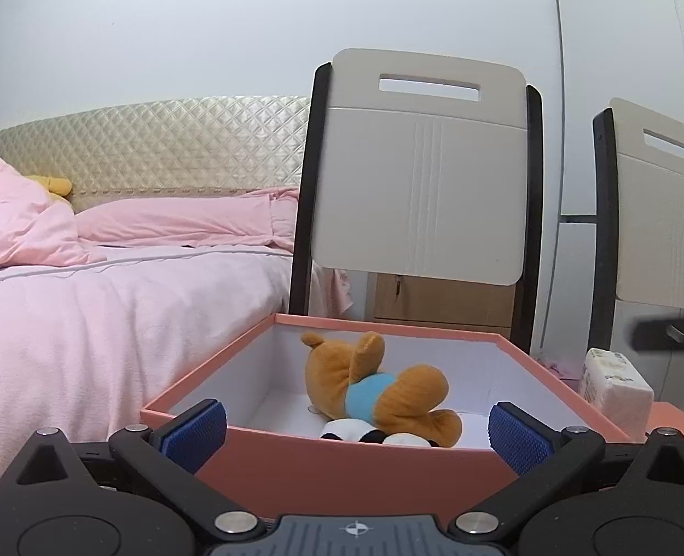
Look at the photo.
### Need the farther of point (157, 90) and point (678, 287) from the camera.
point (157, 90)

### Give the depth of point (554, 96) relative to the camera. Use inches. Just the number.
51.3

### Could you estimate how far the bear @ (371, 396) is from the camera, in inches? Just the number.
14.3

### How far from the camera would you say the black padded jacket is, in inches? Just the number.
Not visible

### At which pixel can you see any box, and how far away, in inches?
(338, 473), 7.8 inches

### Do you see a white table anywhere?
No

